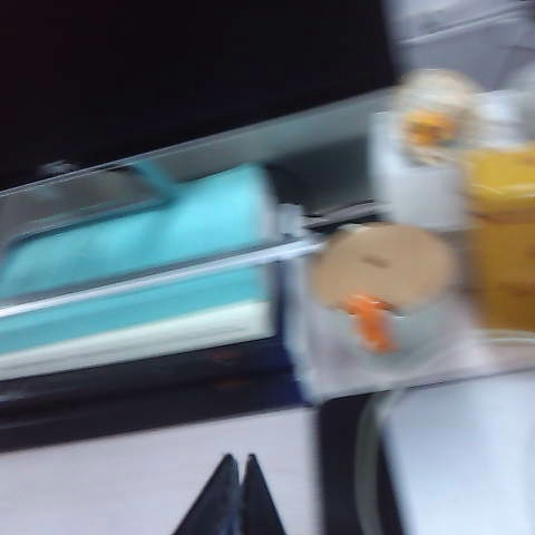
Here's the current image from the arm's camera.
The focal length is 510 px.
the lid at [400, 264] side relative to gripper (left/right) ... Right.
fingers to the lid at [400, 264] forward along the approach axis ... 26.4 centimetres.
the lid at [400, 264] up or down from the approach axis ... Down.
